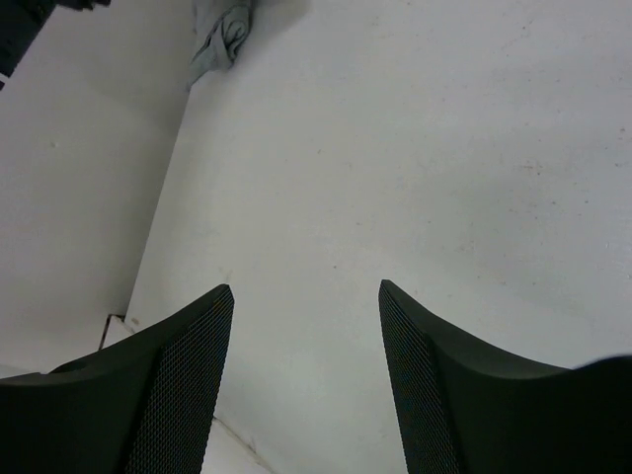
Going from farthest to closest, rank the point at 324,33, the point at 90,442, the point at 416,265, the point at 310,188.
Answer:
the point at 324,33, the point at 310,188, the point at 416,265, the point at 90,442

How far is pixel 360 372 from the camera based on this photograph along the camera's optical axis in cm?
34.2

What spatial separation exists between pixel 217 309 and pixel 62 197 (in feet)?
2.22

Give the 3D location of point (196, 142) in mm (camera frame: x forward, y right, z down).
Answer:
(659, -207, -167)

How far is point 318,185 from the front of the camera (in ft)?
1.41

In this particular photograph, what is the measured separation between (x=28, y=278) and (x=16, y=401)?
75.1cm

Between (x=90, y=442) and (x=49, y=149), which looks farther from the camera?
(x=49, y=149)

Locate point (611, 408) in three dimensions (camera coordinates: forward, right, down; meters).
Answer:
(0.036, 0.027, 0.016)

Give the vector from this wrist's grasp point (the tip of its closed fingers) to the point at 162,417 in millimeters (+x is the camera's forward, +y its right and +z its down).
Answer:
(-65, -29, 19)

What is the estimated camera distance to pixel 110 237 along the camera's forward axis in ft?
2.38

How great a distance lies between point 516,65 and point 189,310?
314mm

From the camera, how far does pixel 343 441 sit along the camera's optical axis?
34.0 centimetres

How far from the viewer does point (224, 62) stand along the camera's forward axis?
61.9 centimetres

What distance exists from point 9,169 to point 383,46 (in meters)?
0.59

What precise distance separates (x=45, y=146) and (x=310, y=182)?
1.602ft

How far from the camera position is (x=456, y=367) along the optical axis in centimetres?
7.1

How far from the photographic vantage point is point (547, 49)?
28.9 centimetres

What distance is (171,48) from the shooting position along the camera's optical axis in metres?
0.75

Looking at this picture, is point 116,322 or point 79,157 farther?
point 116,322

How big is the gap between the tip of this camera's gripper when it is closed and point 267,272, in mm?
314

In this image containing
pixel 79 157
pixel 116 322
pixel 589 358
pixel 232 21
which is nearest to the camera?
pixel 589 358

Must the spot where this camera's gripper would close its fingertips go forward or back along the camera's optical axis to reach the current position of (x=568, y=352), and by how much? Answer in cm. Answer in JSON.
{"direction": "forward", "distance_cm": 9.2}

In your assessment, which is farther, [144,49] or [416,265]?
[144,49]

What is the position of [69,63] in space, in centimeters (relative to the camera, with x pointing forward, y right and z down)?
(63.5, -41.1, -29.3)

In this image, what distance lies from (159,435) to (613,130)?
30.3 cm

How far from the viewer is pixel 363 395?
335mm

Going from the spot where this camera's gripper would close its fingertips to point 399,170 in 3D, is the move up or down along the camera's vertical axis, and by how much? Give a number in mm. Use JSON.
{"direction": "up", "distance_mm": 84}
